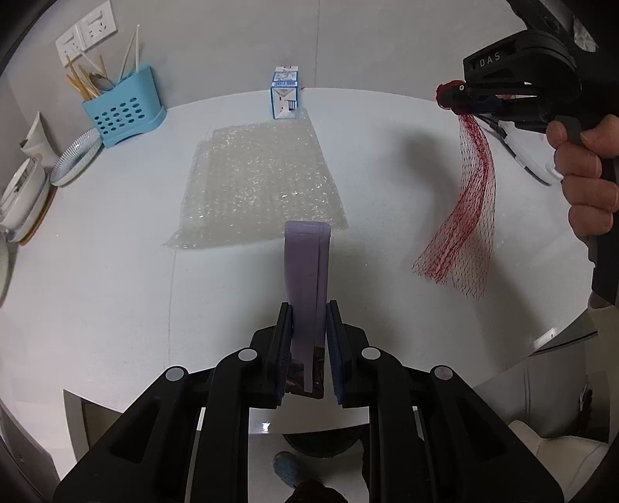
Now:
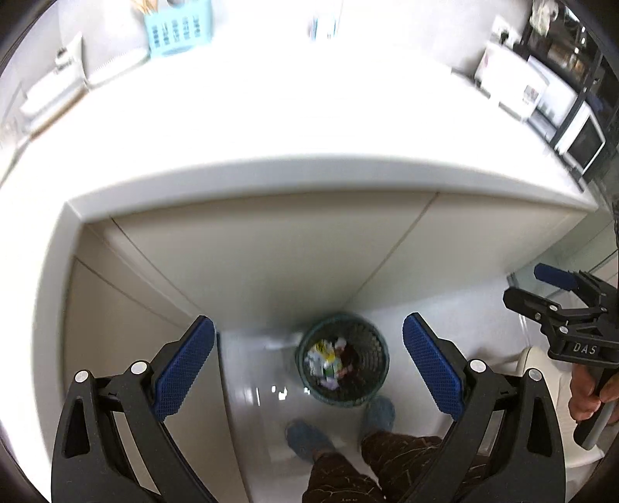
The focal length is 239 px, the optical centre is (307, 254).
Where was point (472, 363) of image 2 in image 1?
on the gripper
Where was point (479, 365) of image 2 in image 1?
on the gripper
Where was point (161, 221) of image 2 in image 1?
hidden
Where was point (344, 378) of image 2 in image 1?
hidden
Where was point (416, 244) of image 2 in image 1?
hidden
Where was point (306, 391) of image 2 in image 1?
hidden
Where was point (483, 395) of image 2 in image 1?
on the gripper
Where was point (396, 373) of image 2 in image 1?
hidden
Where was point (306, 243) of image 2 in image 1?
hidden
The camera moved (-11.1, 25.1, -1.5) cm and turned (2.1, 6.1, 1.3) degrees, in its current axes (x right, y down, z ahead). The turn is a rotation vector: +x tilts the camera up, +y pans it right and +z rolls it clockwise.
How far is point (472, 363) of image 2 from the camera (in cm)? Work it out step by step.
Same point in image 1: it moves with the camera, so can't triangulate
Estimated depth ≈ 6.4 cm
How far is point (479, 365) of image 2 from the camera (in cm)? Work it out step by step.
Same point in image 1: it moves with the camera, so can't triangulate
Estimated depth ≈ 6.3 cm
